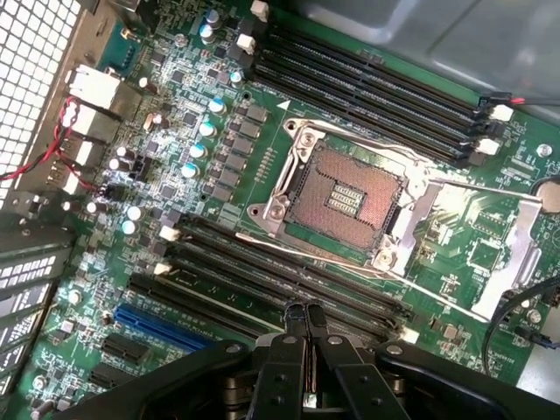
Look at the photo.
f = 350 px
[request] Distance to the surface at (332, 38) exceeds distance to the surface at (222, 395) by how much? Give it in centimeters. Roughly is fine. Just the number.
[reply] 11
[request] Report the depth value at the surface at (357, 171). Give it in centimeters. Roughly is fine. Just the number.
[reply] 21
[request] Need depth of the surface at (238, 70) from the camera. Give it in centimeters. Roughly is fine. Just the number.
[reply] 21
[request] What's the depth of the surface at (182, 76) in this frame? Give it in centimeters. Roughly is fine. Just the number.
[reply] 21
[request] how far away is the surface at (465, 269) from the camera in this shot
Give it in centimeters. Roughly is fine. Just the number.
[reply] 21
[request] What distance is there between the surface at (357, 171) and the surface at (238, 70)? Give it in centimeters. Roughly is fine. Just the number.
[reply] 9
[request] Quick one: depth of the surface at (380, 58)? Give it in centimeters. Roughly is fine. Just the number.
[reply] 20
